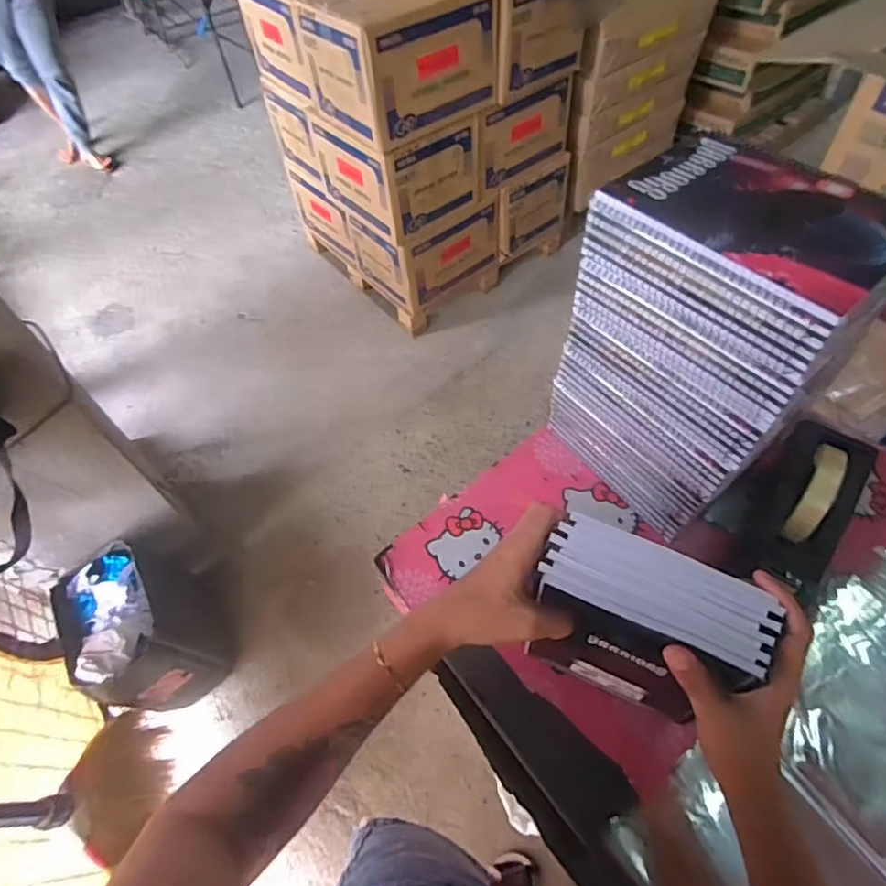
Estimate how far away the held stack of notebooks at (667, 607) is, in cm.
45.6
